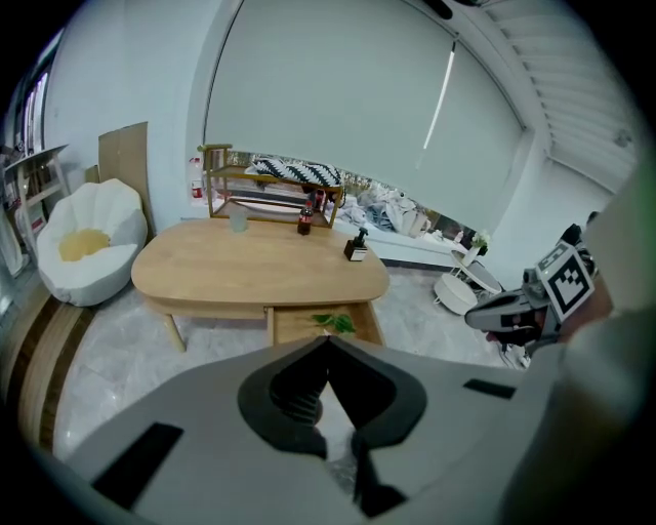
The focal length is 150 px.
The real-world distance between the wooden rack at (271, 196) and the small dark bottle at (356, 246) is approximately 91.8 cm.
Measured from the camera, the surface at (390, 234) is 132.7 cm away.
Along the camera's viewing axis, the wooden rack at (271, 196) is 115.8 cm out.
